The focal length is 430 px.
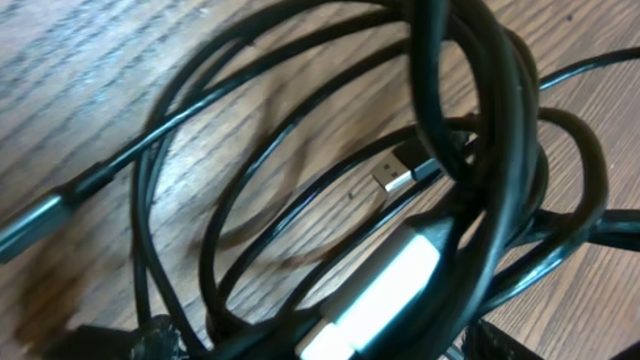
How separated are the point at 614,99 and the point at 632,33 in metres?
0.048

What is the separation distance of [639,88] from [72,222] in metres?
0.346

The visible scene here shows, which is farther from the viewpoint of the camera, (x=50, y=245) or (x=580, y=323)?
(x=580, y=323)

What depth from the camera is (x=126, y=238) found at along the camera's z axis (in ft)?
0.463

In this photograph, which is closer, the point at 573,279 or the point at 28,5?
the point at 28,5

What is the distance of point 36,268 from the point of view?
0.425 ft

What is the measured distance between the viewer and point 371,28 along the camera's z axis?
181mm

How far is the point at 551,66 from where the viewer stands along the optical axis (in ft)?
0.797

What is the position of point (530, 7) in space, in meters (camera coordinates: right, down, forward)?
(0.115, -0.094, 0.231)

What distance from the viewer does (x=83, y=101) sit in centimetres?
13.3

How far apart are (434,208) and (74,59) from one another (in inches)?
4.67

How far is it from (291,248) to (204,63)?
76 millimetres

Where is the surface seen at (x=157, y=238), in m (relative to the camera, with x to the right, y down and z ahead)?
(-0.055, 0.020, 0.146)

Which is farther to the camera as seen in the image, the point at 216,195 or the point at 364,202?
the point at 364,202

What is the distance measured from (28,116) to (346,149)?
0.363ft

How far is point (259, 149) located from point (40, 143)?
6.9cm

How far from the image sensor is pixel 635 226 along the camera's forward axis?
87mm

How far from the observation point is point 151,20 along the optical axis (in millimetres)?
142

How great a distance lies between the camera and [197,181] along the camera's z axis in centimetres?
15.1

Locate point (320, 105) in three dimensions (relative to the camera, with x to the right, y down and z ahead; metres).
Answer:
(0.000, -0.030, 0.173)

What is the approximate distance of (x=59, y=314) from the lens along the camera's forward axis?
133mm

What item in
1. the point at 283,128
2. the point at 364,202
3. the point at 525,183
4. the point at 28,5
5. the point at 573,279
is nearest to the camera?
the point at 525,183

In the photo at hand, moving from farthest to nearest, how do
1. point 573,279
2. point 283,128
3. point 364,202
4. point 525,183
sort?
point 573,279, point 364,202, point 283,128, point 525,183
